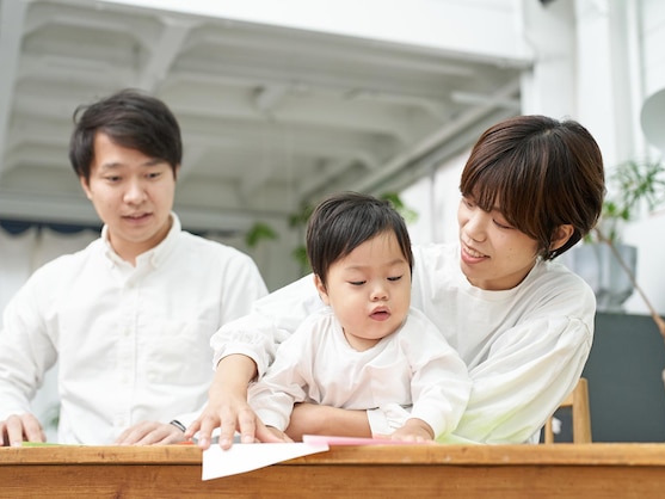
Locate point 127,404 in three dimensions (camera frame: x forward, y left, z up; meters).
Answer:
(1.94, 0.44, -0.33)

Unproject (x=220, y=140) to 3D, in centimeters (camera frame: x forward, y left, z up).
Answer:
(631, 79, 76)

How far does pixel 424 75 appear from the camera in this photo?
5483 mm

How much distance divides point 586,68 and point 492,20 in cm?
51

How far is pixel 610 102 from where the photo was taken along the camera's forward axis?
4.11 meters

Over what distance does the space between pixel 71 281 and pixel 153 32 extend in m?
2.75

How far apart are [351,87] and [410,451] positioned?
4479 mm

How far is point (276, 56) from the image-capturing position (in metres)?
5.06

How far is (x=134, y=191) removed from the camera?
6.26 feet

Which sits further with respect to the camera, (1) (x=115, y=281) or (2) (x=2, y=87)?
(2) (x=2, y=87)

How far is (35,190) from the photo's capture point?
298 inches

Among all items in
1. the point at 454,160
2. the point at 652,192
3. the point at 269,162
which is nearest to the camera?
the point at 652,192

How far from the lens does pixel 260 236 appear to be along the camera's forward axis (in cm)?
732

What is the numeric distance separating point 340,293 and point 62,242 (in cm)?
668

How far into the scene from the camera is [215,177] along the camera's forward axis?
7941 mm

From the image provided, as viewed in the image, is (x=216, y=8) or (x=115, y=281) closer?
(x=115, y=281)

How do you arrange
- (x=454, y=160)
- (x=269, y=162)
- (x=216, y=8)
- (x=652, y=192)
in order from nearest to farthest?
(x=652, y=192) < (x=216, y=8) < (x=454, y=160) < (x=269, y=162)

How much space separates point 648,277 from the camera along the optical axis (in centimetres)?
384

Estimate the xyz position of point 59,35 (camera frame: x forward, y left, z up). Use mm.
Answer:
(4911, 1490, 1168)

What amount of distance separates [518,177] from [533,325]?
0.76ft

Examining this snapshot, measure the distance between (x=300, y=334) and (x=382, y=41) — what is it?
3.06 meters

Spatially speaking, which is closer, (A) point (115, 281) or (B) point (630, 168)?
(A) point (115, 281)

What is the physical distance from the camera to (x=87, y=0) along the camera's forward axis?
3828 mm
